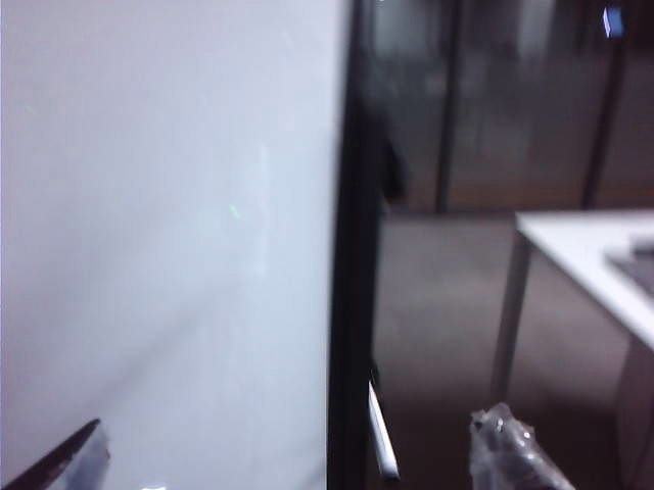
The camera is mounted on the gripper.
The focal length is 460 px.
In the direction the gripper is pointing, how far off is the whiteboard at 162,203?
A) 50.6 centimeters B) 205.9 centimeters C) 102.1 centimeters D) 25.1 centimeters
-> D
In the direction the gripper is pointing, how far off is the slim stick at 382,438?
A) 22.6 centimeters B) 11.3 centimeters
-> A
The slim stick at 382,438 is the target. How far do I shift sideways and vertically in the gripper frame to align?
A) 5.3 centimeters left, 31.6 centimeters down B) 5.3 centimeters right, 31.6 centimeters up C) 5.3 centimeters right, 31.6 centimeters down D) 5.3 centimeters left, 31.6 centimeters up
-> C
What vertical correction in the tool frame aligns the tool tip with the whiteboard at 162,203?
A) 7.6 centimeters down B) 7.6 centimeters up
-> A
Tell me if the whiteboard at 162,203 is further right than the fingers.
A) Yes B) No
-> B
